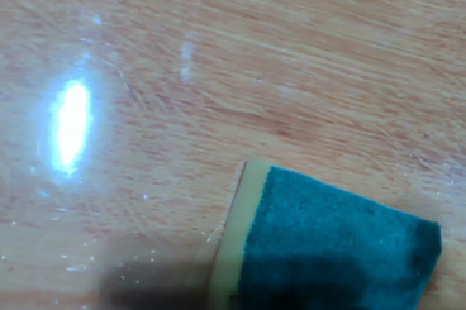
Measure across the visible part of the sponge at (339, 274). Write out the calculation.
True size ≈ 8.1 cm
Edges: (223, 236), (418, 301)
Apparent size = √((418 - 223)² + (301 - 236)²) = 206 px
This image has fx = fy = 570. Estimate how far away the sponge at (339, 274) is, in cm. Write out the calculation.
Depth = focal length × true size / apparent size = 570 × 8.1 / 206 = 22.4 cm
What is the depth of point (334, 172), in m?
0.233
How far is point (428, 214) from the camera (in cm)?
23.9
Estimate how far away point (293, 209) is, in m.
0.218
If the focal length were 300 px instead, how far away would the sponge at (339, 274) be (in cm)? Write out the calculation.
Depth = focal length × true size / apparent size = 300 × 8.1 / 206 = 11.8 cm
